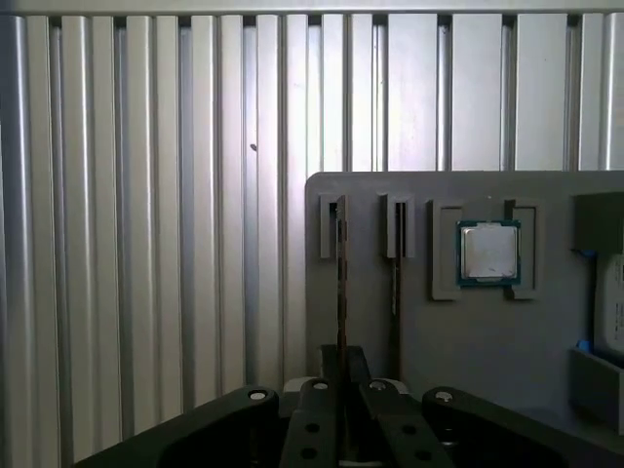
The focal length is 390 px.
lens-to-pixel [116, 357] distance: 24.0 cm
distance from camera to pixel [238, 330]: 23.9 cm
depth order pixel [324, 448] vs pixel [291, 208] - farther: Pixel [291, 208]
measured depth of pixel [372, 323]: 23.0 cm
true distance pixel [116, 357] to pixel [291, 208]: 14.4 cm
